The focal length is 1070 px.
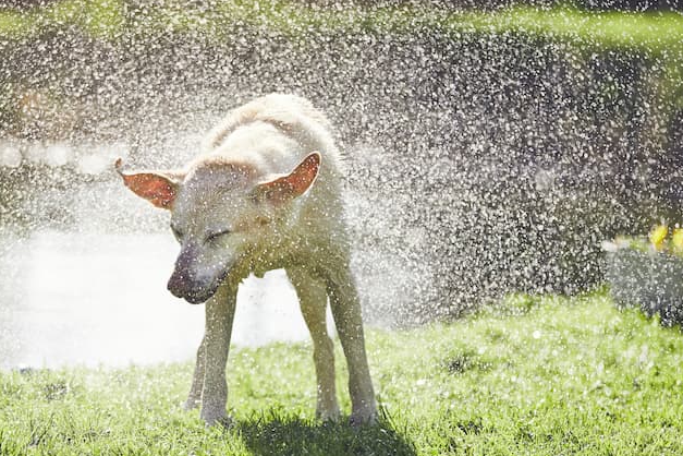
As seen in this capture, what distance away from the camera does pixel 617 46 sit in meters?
13.0

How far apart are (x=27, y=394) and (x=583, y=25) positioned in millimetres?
9680

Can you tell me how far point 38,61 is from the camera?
14.6m

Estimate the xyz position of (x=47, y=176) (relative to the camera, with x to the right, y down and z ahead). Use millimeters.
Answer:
(-3900, -688, 14198)

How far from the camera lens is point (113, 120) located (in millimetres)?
14737

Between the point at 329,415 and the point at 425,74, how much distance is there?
8.51m

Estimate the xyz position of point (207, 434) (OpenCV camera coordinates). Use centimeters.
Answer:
(-63, 98, 508)

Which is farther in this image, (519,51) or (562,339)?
(519,51)

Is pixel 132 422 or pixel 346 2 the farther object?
pixel 346 2

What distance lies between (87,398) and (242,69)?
8744 millimetres

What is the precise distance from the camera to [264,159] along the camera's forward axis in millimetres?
4951

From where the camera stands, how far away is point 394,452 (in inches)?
196

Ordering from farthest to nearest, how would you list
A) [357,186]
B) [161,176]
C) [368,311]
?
[357,186], [368,311], [161,176]

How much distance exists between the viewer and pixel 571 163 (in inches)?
541

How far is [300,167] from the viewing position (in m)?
4.60

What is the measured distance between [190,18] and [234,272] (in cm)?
1118

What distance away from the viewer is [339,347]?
8.17 metres

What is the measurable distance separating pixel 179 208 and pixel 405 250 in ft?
23.8

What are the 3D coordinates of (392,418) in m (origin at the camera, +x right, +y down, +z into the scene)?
(0.26, 0.98, 5.49)

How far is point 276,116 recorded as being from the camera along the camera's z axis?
547 centimetres

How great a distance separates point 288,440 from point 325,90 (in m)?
9.52

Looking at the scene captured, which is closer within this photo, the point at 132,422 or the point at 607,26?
the point at 132,422

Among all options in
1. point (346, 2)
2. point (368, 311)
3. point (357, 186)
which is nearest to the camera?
point (368, 311)
